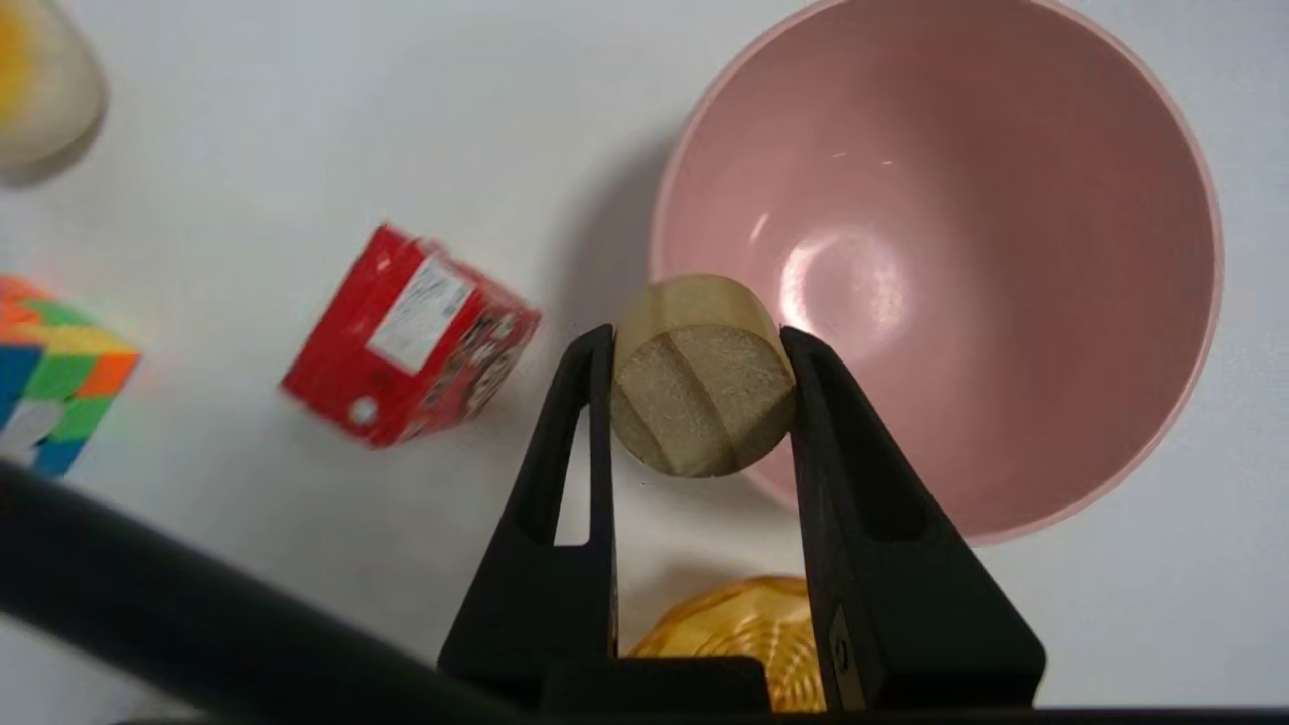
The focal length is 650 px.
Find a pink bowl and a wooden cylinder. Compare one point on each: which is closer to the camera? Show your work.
Pink bowl: pixel (1159, 422), depth ≈ 16.8 cm
Wooden cylinder: pixel (700, 388), depth ≈ 11.1 cm
Depths: 11.1 < 16.8
Closer to the camera: wooden cylinder
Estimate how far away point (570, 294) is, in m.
0.246
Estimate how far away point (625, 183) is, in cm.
24.6
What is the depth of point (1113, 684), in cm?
24.2
